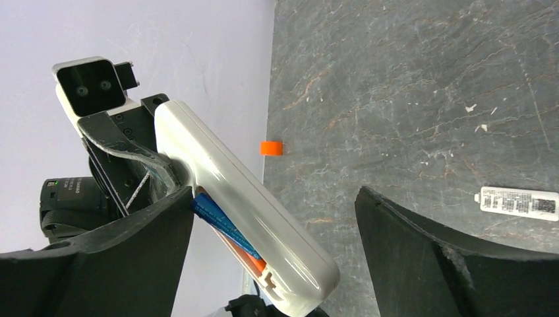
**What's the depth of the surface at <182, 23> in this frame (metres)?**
0.69 metres, roughly.

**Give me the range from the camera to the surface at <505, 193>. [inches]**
10 inches from the camera.

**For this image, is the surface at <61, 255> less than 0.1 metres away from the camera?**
yes

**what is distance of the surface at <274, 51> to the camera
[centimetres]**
Close to 71 centimetres.

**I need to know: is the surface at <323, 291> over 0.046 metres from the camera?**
yes

